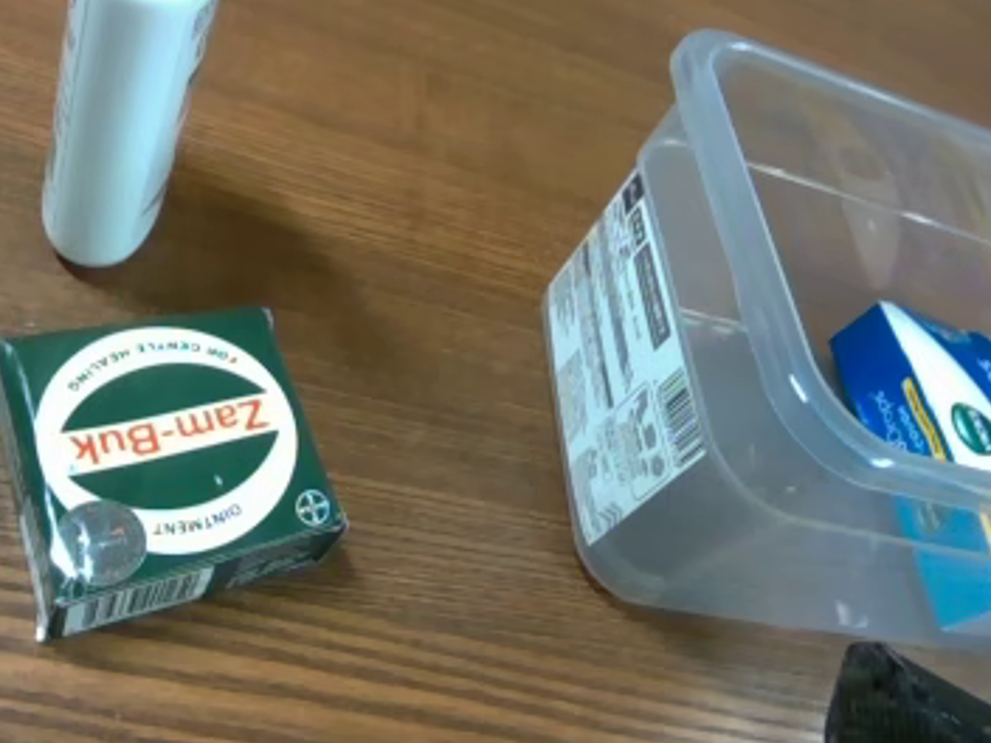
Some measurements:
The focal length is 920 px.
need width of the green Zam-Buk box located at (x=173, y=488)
6.2 cm
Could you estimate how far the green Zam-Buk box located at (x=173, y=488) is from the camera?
18.8 cm
